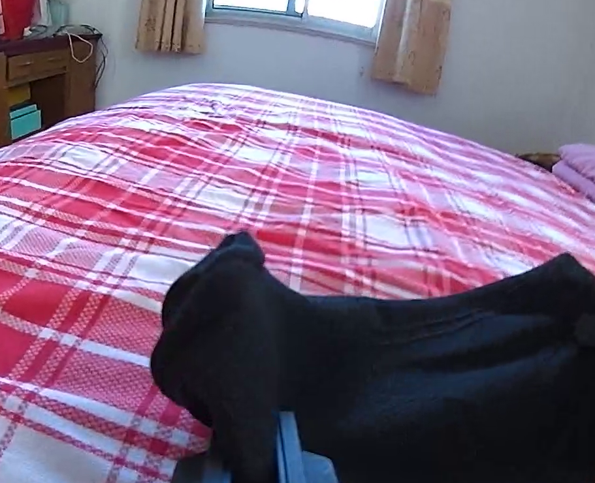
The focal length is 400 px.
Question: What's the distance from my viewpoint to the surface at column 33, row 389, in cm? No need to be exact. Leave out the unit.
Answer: 14

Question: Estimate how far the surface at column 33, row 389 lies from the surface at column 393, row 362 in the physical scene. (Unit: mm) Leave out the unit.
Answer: 161

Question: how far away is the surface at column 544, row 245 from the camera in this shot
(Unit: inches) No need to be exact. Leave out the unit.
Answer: 20

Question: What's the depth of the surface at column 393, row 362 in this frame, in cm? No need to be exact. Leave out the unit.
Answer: 17

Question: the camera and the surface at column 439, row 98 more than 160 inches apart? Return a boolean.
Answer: False

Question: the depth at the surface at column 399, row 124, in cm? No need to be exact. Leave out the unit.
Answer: 117

